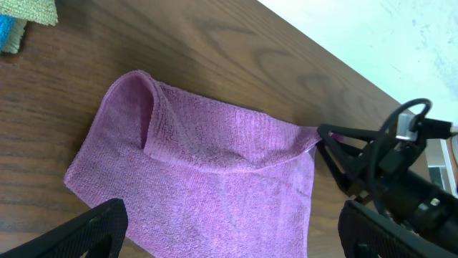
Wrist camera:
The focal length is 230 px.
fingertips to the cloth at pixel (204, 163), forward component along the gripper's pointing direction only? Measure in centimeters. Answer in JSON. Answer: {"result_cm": 11.6}
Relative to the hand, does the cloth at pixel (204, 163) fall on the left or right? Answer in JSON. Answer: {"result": "left"}
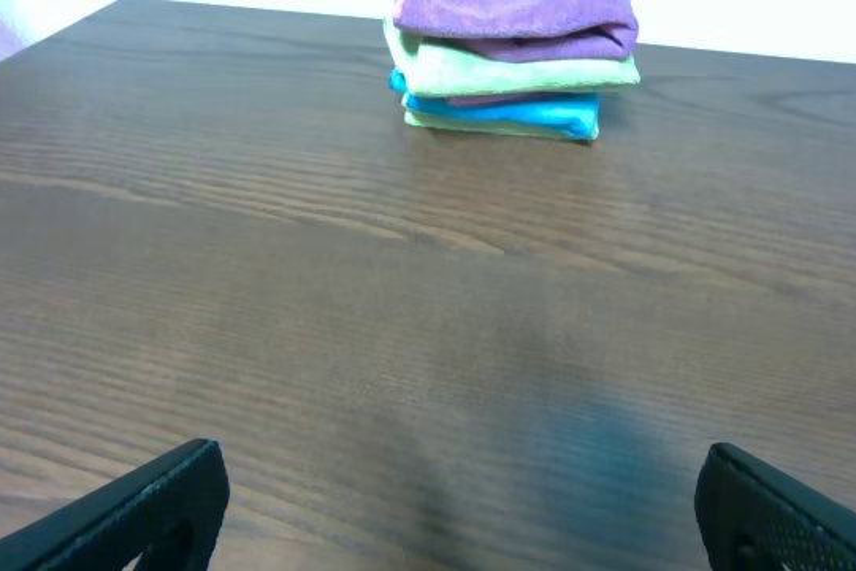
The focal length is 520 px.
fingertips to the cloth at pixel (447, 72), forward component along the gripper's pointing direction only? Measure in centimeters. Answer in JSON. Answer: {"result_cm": 30.2}
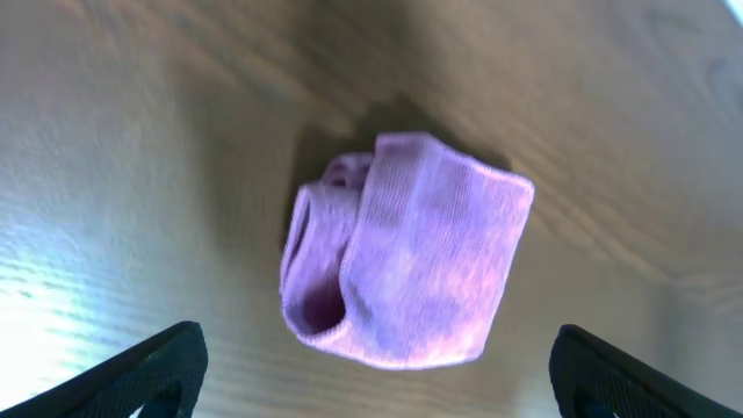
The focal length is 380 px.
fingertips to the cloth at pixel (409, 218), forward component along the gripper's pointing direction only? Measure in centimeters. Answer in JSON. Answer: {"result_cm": 10.6}
